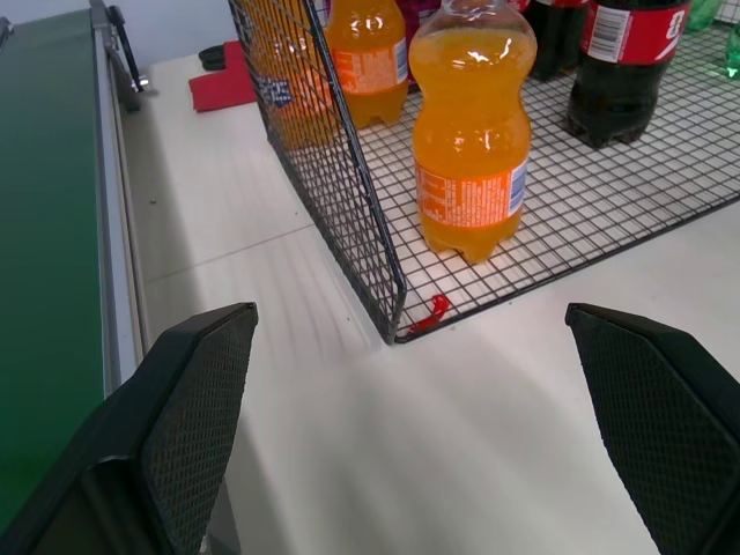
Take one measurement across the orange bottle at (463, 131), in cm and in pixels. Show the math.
Physical span: about 6.1 cm
Endpoints: (413, 131), (530, 131)
Span in pixels = 530 - 413 = 117 px
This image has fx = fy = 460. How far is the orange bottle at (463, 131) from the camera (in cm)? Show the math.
Depth = focal length * physical span / span in pixels = 460 * 6.1 / 117 = 24.0 cm
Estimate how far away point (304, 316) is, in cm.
27.5
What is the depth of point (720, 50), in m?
0.433
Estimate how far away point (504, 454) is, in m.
0.206
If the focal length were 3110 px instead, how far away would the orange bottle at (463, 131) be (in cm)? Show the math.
Depth = focal length * physical span / span in pixels = 3110 * 6.1 / 117 = 162.1 cm
